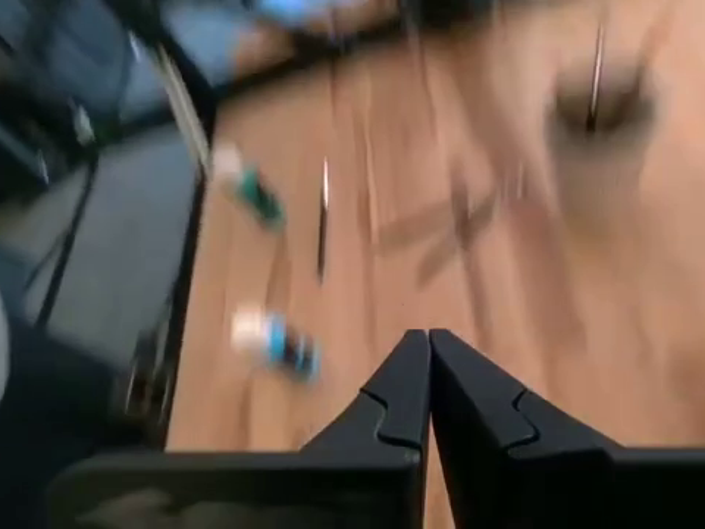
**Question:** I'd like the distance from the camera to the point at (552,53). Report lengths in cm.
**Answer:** About 51.0 cm

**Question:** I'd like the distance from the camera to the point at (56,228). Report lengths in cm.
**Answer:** About 230.1 cm

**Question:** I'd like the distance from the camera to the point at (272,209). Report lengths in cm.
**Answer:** About 54.3 cm

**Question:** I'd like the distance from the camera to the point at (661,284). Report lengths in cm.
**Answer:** About 35.3 cm

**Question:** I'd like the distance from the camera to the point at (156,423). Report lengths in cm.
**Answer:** About 47.5 cm

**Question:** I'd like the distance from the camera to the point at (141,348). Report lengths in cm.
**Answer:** About 50.0 cm

